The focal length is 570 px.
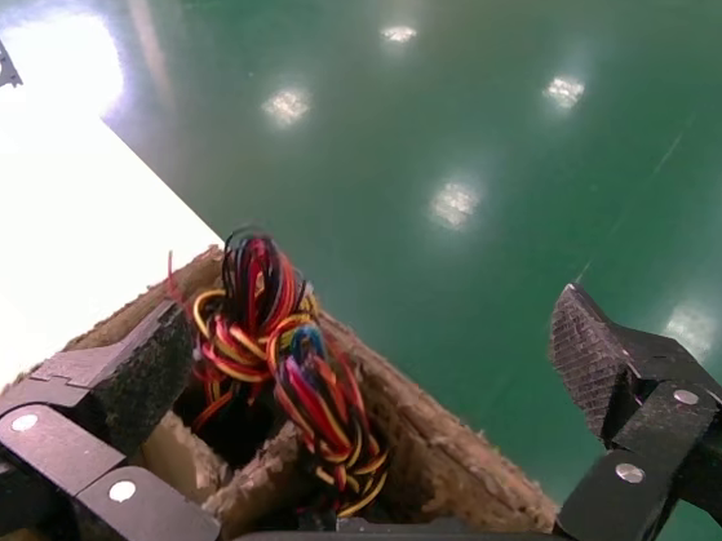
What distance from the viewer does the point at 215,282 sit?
0.296 m

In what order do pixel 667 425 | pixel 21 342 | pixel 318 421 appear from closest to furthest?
pixel 667 425
pixel 318 421
pixel 21 342

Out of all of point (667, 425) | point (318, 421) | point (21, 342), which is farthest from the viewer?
point (21, 342)

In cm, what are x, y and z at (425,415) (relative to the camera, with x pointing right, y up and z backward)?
(2.7, -6.1, -24.0)

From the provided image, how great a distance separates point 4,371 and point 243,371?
0.415 m

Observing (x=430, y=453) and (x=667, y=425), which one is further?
(x=430, y=453)

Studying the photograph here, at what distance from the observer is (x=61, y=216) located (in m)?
0.671

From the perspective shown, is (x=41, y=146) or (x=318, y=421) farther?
(x=41, y=146)

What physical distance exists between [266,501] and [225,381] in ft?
0.228

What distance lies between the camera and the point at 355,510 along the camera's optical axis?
252mm

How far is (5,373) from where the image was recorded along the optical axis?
0.533 m

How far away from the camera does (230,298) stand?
26.5 cm

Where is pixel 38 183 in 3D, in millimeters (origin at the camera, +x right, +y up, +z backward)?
(-422, 113, -707)

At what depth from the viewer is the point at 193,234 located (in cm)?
64.8

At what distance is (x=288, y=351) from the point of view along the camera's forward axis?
9.86 inches

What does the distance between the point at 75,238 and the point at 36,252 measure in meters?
0.045

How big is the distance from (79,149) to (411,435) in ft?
2.269

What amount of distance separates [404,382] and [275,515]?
9.2 centimetres

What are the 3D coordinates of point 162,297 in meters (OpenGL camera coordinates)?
(-0.101, -0.014, -0.281)

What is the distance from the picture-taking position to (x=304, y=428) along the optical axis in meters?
0.235

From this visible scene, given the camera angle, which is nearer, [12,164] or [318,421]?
[318,421]

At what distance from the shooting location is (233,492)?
24.3 cm

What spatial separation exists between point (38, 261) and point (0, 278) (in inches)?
1.68
